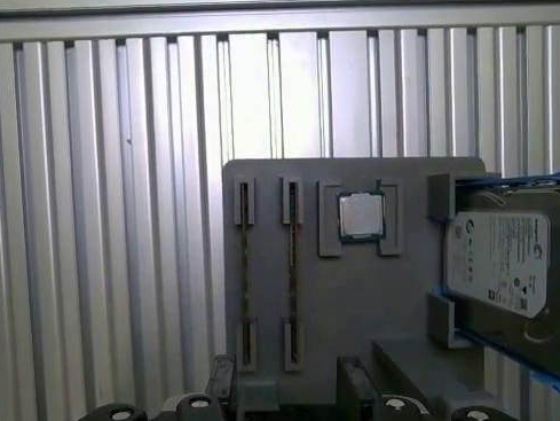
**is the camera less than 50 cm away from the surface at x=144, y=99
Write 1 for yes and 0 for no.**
1

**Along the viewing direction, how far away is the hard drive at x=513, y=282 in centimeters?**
27.1 cm

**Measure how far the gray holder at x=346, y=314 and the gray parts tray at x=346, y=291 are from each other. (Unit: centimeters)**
1.8 cm

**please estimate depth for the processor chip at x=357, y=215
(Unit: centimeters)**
34.5 cm

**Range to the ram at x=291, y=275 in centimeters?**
35.1 cm

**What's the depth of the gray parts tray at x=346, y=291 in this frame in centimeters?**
35.6 cm

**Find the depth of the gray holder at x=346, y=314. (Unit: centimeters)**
35.7 cm

